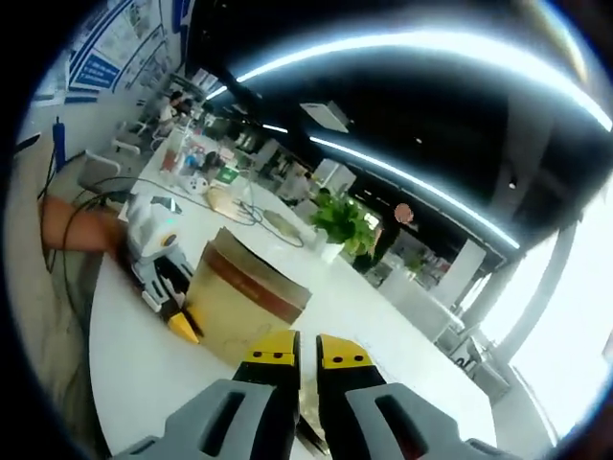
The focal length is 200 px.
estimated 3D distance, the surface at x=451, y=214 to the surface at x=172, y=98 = 6.7 m
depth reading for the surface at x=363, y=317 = 0.7 m
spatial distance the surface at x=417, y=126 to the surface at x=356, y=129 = 1.6 m
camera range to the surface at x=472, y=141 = 1.9 m
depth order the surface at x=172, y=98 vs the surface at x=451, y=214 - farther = the surface at x=451, y=214
